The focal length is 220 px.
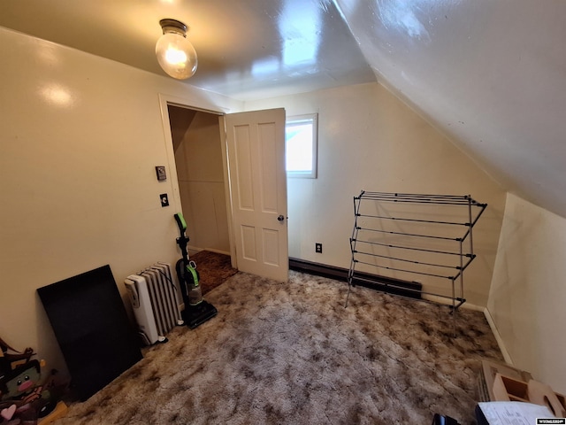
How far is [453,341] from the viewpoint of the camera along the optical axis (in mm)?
1844

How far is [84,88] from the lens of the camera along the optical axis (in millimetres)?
1548

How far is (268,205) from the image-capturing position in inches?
104

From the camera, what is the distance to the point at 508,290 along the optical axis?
175cm

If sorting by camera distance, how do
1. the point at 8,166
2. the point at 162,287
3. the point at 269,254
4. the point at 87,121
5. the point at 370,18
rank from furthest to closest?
1. the point at 269,254
2. the point at 162,287
3. the point at 87,121
4. the point at 8,166
5. the point at 370,18

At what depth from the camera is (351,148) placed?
2.50 metres

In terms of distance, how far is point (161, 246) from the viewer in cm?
212

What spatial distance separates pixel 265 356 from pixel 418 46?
2069 mm

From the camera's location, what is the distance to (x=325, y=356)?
1731 millimetres

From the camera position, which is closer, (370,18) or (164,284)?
(370,18)

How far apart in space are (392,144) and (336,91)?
84 cm

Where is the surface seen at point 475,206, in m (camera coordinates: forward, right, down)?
(2.08, 1.80, -0.05)

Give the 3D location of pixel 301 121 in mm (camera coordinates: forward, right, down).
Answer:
(2736, 223, -1117)

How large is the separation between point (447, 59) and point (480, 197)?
187 cm

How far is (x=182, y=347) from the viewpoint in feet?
6.10

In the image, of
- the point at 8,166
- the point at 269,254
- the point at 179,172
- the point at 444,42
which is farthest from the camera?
the point at 179,172

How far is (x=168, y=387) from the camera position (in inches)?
59.9

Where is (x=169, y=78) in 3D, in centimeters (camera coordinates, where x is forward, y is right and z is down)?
(206, -106, -124)

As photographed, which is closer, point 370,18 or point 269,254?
point 370,18

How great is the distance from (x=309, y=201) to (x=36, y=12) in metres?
2.51

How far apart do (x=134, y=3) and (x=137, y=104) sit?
95cm

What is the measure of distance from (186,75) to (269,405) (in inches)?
83.0

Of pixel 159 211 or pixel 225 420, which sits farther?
pixel 159 211
